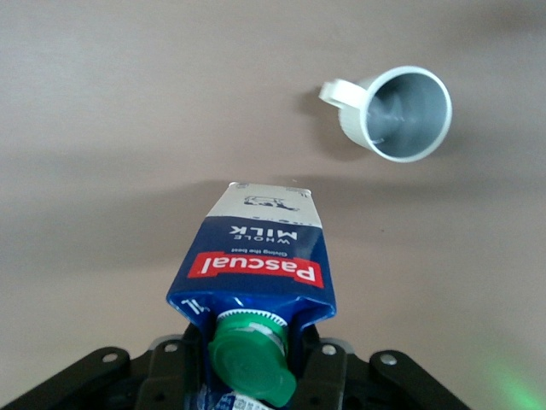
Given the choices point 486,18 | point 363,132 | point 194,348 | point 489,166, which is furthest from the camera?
point 489,166

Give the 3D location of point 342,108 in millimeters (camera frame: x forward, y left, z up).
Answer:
(360, -73, 109)

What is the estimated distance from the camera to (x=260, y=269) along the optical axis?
0.431 feet

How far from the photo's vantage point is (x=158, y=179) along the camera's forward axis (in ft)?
1.302

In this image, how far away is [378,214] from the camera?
428mm

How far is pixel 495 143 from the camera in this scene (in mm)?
408

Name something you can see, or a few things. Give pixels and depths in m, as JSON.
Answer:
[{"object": "grey-white cup", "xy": [397, 110], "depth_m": 0.393}, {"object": "milk", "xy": [256, 265], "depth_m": 0.134}]

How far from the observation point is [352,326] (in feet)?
1.581

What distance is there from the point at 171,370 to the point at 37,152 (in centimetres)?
38.7

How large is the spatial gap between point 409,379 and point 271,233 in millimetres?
84

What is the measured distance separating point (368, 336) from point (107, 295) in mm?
374

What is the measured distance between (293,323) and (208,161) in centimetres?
29.9

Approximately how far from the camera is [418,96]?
0.347 metres

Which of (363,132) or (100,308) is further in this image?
(100,308)

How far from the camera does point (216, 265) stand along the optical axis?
0.436 feet

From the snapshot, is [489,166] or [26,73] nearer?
[26,73]

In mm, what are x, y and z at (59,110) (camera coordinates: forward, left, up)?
(366, 242, 110)

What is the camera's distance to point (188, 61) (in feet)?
1.178
